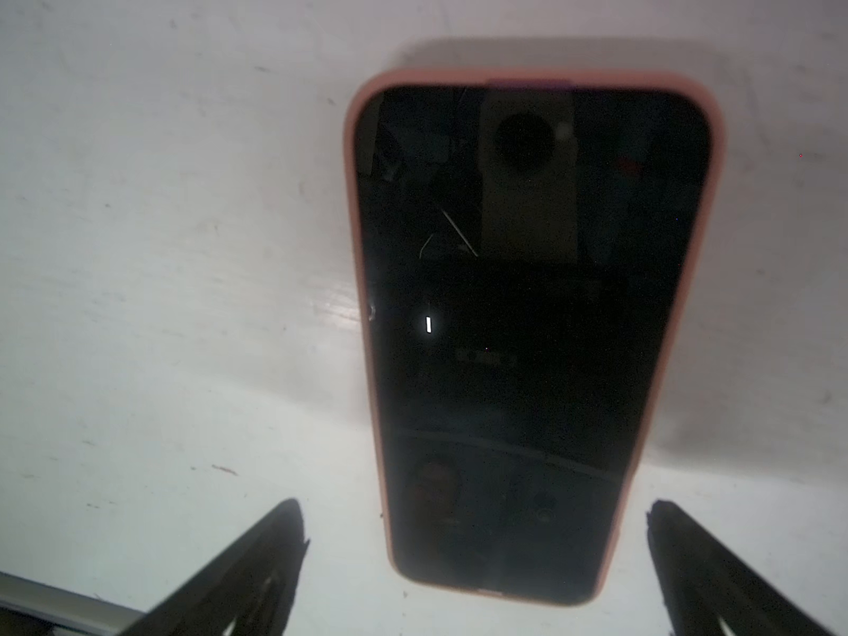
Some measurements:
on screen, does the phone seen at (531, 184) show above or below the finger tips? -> In the camera image, the phone seen at (531, 184) is above the finger tips.
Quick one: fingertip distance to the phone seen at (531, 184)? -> The phone is 0.080m away.
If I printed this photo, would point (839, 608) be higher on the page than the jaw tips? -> No.
